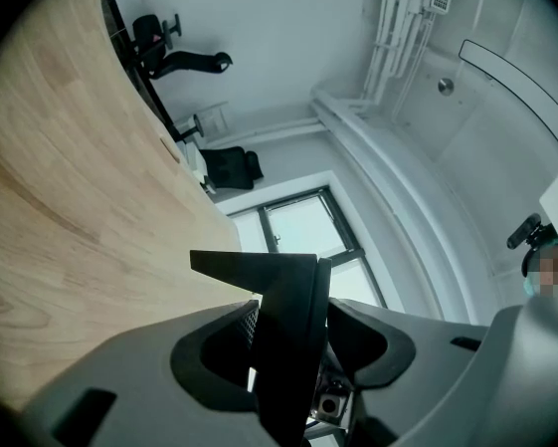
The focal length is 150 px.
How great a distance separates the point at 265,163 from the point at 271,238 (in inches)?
37.75

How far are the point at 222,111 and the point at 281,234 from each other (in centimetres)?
184.7

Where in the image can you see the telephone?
(289, 350)

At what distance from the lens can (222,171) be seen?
149.2 cm

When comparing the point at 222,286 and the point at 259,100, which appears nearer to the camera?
the point at 222,286

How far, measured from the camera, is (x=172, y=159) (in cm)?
45.3

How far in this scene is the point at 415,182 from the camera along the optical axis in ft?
3.025

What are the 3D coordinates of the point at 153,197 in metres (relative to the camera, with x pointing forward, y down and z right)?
(0.329, -0.068, -0.326)

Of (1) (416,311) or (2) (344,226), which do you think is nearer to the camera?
(1) (416,311)

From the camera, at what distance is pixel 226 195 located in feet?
5.563

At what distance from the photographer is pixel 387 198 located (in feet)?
3.944

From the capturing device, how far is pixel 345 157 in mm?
1770

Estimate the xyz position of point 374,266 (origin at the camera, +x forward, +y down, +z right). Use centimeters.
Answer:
(138.6, 45.5, 100.8)

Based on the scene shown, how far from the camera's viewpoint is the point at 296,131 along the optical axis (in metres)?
1.810

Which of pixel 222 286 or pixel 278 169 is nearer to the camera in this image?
pixel 222 286

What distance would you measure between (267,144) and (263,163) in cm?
40.1

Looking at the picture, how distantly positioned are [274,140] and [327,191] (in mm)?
1084

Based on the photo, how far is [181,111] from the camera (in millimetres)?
1525
